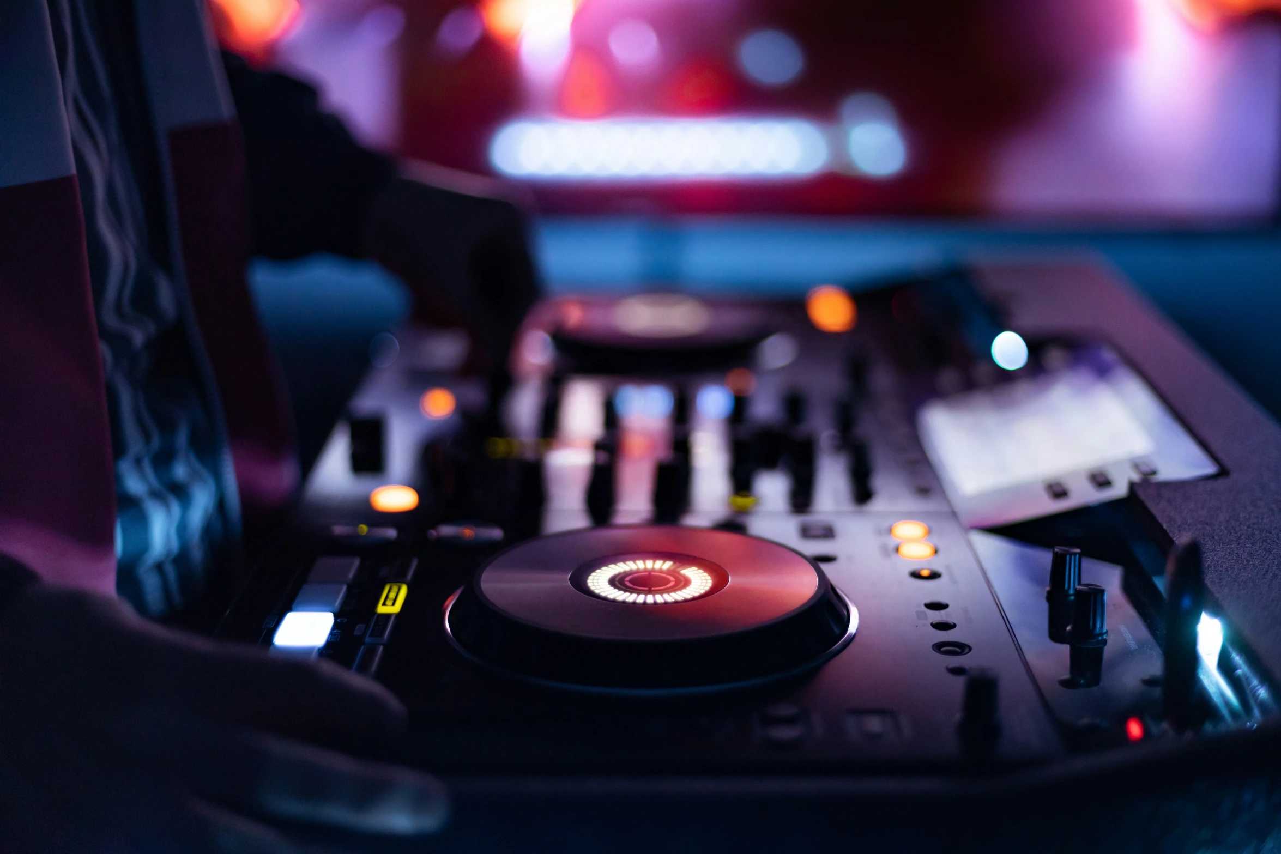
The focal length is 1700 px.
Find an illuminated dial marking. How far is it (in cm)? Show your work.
Position in the image: (650, 581)
Endpoints: (583, 581), (712, 581)
Span in the image = 712 − 583 = 129 px
Physical span ≈ 4.6 cm
Distance = focal length × physical span / span in the image = 1700 × 4.6 / 129 = 60.6 cm
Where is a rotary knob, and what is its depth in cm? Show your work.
Position in the image: (1062, 591)
Endpoints: (1056, 643), (1067, 545)
Span in the image = √((1067 − 1056)² + (643 − 545)²) = 99 px
Physical span ≈ 3.5 cm
Distance = focal length × physical span / span in the image = 1700 × 3.5 / 99 = 60.1 cm
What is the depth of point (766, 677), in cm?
55.6
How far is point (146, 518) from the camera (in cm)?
69.1
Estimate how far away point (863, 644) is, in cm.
58.7
